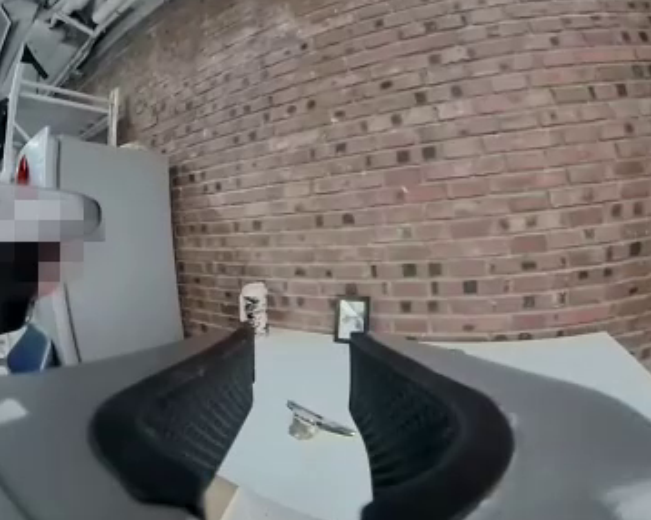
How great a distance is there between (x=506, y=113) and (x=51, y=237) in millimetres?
928

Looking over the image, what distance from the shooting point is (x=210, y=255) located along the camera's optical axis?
110.4 cm

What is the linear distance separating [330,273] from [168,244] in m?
0.700

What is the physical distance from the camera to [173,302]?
43.36 inches

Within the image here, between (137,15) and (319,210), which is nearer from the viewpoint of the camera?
(319,210)

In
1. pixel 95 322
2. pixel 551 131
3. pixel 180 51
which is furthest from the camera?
pixel 180 51

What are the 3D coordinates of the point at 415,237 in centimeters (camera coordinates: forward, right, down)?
(79.8, 26.6, -6.1)

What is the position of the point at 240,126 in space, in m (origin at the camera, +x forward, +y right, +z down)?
(0.930, -0.323, -0.505)

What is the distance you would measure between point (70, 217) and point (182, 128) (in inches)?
46.74

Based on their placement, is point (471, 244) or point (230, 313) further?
point (230, 313)

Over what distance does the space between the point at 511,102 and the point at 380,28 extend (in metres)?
0.469

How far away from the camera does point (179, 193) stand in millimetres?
1112

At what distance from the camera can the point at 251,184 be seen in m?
0.961

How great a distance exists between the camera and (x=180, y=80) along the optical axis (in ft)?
3.268

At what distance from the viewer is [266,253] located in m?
0.997

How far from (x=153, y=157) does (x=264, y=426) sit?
1037mm

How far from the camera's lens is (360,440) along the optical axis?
1.607ft

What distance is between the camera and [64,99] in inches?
34.70

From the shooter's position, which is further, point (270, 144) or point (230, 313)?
point (230, 313)

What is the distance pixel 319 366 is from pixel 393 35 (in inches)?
40.16

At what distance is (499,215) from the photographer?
70.3 centimetres

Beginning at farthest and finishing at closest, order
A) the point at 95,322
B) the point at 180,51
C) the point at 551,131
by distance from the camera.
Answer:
the point at 180,51
the point at 95,322
the point at 551,131

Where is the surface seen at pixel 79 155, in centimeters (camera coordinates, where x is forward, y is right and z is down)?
(65.9, -82.0, -30.8)
